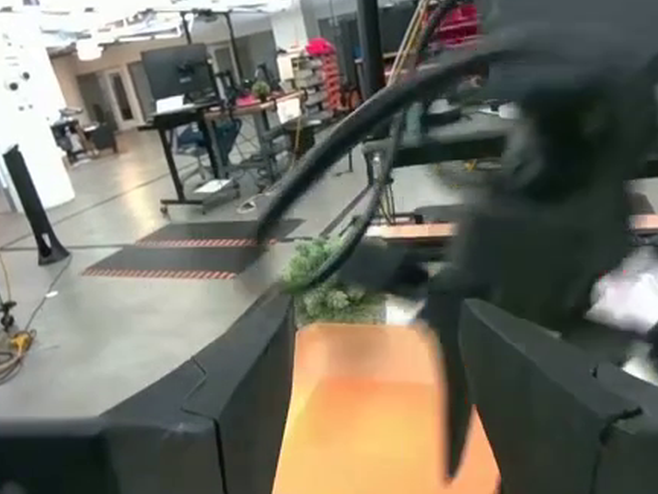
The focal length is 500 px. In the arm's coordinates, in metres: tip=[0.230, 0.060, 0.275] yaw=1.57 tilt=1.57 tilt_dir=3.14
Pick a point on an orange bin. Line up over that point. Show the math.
Orange bin: pixel (363, 438)
Spot straight below the gripper: below the image
Error right in the image ≈ -0.039 m
Error up in the image ≈ 0.274 m
Image right, in the arm's axes = (cos(yaw), sin(yaw)) = (cos(1.57), sin(1.57)) = (0.001, 1.000)
Image up, in the arm's axes = (-sin(yaw), cos(yaw)) = (-1.000, 0.001)
Move = error right × image right + error up × image up = -0.039 × (0.001, 1.000) + 0.274 × (-1.000, 0.001) = (-0.274, -0.039) m
Target = tip + move = (0.230, 0.060) + (-0.274, -0.039) = (-0.044, 0.021) m
Length of the move = √((-0.274)² + (-0.039)²) = 0.277 m
Lined up before the move (within 0.02 m)? 0.277 ≥ 0.02, so no
